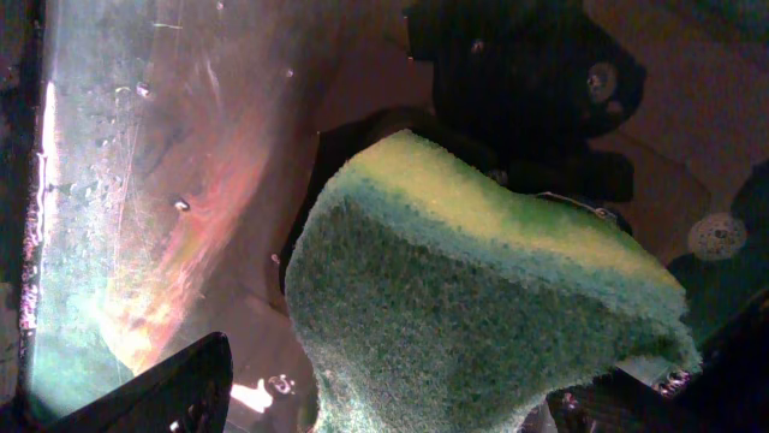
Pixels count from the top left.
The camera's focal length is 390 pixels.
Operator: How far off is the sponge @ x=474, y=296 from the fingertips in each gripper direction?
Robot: Right: 0.015m, up: 0.034m and back: 0.021m
